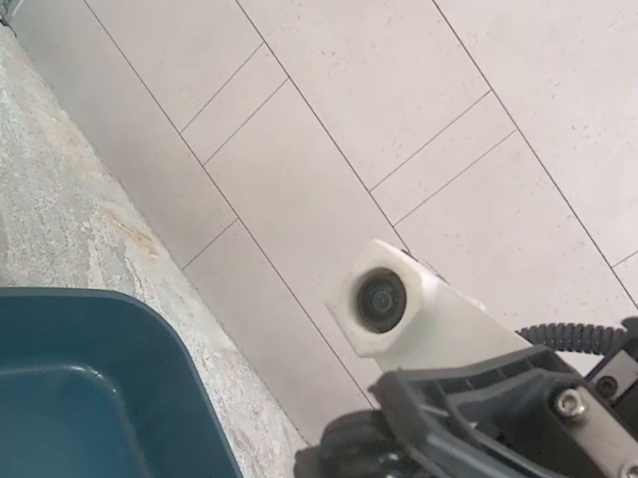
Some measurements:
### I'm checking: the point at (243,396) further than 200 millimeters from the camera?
Yep

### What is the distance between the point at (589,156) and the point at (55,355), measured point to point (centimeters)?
About 43.3 centimeters.

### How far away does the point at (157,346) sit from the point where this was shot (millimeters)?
It's 372 millimeters away.

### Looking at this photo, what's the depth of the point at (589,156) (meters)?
Looks like 0.481 meters.

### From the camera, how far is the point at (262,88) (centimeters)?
About 54.9 centimeters from the camera.

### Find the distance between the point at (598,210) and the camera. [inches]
It's about 19.1 inches away.

